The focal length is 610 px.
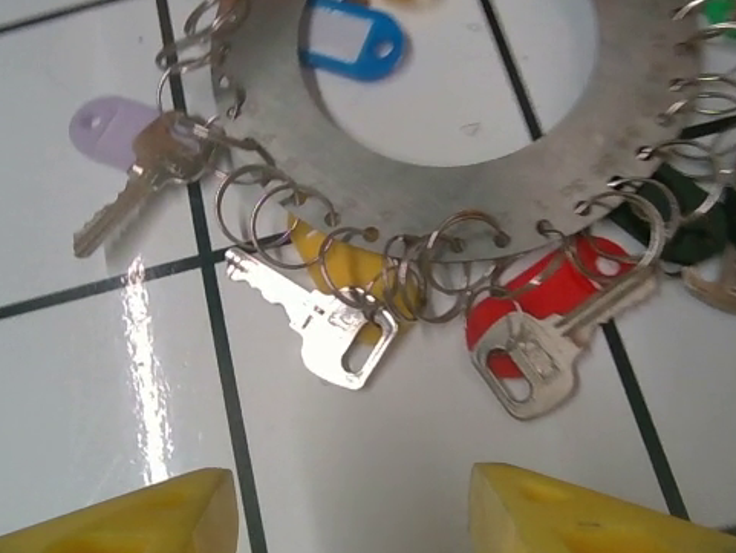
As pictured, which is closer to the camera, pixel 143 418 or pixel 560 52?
pixel 143 418

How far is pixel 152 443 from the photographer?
0.157 metres

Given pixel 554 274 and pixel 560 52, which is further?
pixel 560 52

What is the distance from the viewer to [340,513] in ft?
0.489

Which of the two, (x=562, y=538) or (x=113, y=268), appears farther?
(x=113, y=268)

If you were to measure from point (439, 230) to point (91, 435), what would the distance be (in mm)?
107

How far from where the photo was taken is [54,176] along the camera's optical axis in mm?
180

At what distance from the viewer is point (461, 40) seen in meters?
0.185

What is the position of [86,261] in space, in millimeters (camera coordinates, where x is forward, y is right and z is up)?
(172, -82, 4)

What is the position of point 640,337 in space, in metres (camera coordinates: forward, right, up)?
(0.157, 0.069, -0.016)

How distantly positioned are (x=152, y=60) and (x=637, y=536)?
0.185 meters

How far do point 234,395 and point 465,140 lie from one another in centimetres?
9.6

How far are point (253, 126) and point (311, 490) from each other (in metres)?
0.104

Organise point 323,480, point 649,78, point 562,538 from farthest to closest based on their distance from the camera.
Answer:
point 649,78 → point 323,480 → point 562,538

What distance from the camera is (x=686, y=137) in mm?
171

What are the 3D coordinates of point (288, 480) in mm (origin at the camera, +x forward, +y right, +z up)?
(152, -20, -51)

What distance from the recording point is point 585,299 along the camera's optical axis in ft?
0.519

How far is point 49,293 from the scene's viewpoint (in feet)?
0.558

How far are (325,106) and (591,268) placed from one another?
0.292ft

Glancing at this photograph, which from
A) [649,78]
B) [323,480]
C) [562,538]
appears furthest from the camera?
[649,78]

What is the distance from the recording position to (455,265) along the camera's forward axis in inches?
6.48

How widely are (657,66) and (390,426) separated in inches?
5.03

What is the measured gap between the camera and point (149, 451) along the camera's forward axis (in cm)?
15.6
